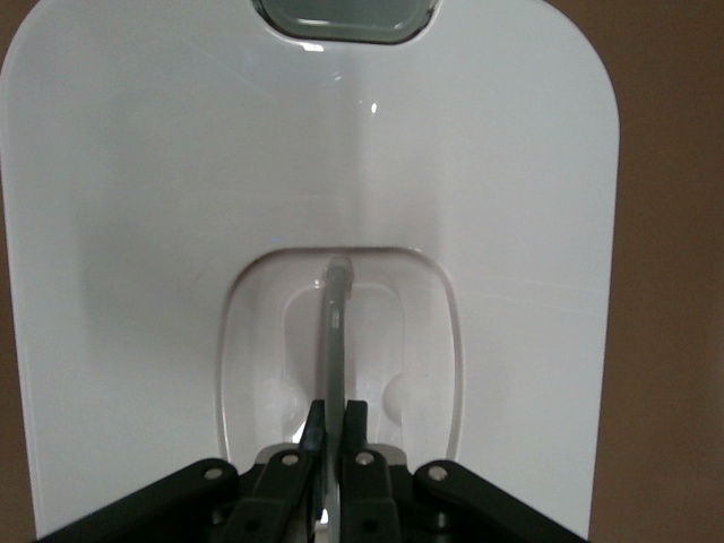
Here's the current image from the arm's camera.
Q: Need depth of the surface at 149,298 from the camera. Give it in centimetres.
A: Around 17 centimetres
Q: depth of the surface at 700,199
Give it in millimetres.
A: Around 410 millimetres
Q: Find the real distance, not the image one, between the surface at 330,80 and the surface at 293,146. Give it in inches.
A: Around 1 inch
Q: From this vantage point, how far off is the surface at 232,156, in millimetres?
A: Around 162 millimetres
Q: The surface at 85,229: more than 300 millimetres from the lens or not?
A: No
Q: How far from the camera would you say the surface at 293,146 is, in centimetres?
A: Around 16 centimetres
